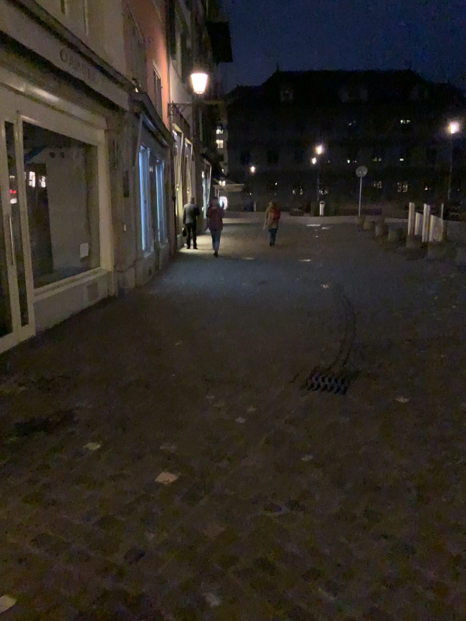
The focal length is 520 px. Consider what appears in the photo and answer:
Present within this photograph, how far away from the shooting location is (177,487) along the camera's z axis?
8.43 ft

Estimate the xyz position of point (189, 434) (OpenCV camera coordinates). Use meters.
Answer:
(-0.27, 0.81, 3.21)

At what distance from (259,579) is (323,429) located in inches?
60.4

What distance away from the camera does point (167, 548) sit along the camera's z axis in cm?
209

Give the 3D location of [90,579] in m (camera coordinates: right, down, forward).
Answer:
(-0.52, 1.02, 1.90)

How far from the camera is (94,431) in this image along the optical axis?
3227 millimetres

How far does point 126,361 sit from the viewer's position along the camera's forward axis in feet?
15.6

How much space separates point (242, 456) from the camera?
9.61 feet

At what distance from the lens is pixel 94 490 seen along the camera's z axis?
254 cm

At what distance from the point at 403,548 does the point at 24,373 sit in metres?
3.36

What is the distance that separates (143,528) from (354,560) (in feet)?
2.91

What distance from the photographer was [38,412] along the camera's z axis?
11.6ft

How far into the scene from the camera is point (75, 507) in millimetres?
2389

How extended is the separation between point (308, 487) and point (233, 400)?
133cm

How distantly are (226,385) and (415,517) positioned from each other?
6.74ft

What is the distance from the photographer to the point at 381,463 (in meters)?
2.85

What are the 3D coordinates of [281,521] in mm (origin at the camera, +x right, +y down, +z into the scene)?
(219, 963, 2277)
